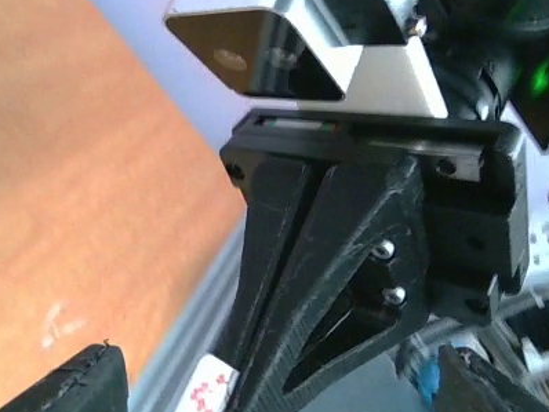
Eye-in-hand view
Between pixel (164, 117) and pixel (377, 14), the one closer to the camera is pixel (377, 14).
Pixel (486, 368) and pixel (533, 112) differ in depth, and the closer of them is pixel (486, 368).
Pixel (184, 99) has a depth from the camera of 73.6 cm.
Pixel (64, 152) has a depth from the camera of 50.3 cm.
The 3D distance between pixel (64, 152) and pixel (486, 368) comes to 48.5 cm.
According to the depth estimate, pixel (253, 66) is 14.6 cm from the camera.
